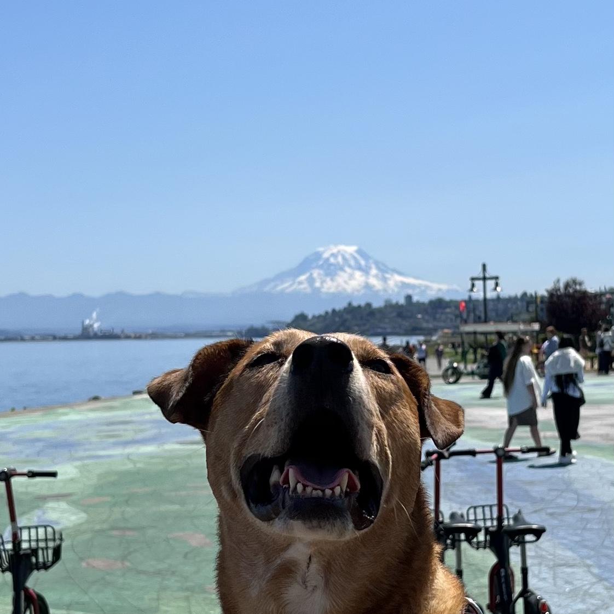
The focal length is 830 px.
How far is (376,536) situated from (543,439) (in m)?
11.9

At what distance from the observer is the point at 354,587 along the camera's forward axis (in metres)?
3.08

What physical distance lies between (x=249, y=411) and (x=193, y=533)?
5468 mm

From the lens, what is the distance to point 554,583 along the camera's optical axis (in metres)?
6.72

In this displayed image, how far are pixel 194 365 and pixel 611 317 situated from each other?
81742 millimetres

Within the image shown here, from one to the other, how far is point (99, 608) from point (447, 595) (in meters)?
3.87

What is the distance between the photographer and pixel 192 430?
17.1m

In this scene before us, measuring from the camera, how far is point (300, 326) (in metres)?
4.56

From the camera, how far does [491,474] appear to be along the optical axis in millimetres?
11180

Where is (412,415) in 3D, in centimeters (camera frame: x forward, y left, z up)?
(355, -45, -46)

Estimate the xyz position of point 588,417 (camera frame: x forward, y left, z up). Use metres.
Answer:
(17.20, -5.83, -2.30)

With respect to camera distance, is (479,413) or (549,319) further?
(549,319)

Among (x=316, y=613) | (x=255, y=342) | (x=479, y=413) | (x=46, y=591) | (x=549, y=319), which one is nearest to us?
(x=316, y=613)

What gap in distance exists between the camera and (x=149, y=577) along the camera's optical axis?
7.03 meters

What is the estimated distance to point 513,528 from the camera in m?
5.14

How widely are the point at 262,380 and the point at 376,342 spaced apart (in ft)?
2.59

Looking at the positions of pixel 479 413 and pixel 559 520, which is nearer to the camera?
pixel 559 520

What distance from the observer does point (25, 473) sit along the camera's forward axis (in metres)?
5.37

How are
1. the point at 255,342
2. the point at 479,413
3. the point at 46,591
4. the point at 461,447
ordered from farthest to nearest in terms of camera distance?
1. the point at 479,413
2. the point at 461,447
3. the point at 46,591
4. the point at 255,342

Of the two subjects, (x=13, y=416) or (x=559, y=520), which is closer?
(x=559, y=520)

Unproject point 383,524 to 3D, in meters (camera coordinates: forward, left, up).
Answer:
(3.15, -0.29, -0.83)

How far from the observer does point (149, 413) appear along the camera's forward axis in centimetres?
2056

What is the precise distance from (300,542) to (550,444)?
11.3 metres
